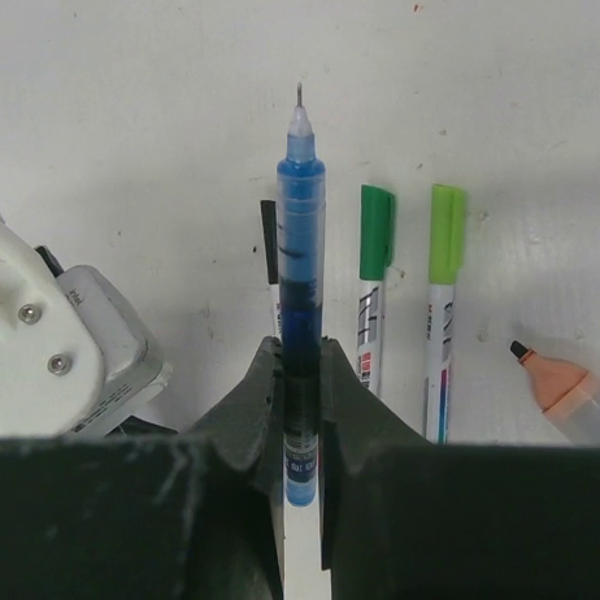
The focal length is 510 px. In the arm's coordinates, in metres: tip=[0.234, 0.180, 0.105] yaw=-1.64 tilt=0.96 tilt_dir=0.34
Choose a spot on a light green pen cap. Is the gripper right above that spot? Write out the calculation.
Light green pen cap: at (447, 198)
Spot straight below the gripper: (403, 326)
Offset right in the picture: about 0.021 m
Offset up in the picture: about 0.054 m
Picture right, in the arm's axes = (cos(yaw), sin(yaw)) = (cos(-1.64), sin(-1.64)) = (-0.069, -0.998)
Picture up, in the arm's axes = (-sin(yaw), cos(yaw)) = (0.998, -0.069)
Move = offset right * picture right + offset up * picture up = 0.021 * (-0.069, -0.998) + 0.054 * (0.998, -0.069) = (0.052, -0.025) m
New position = tip + move = (0.234, 0.180) + (0.052, -0.025) = (0.286, 0.155) m
Length of the move = sqrt(0.052^2 + (-0.025)^2) = 0.058 m
Lined up (within 0.02 m)? 0.058 >= 0.02, so no
